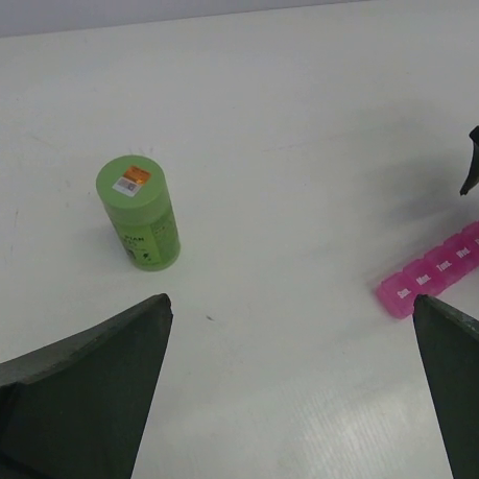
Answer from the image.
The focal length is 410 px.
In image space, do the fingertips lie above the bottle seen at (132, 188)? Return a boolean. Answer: False.
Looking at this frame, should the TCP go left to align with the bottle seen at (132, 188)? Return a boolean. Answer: true
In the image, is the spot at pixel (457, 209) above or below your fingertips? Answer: In the image, the spot at pixel (457, 209) is above the fingertips.
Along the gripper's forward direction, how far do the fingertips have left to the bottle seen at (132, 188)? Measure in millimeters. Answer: Roughly 143 mm ahead of the tips.
